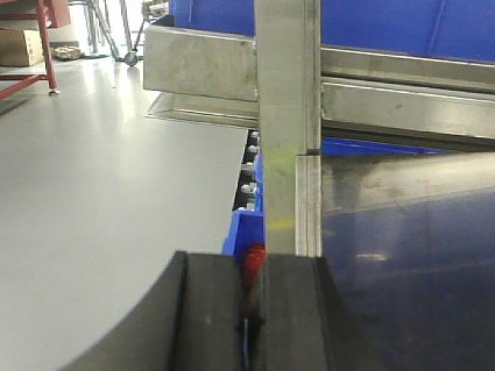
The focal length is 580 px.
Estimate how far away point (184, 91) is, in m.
0.620
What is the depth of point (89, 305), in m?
1.763
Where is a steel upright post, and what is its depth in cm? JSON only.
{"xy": [287, 78], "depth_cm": 56.7}
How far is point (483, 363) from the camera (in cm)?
30.5
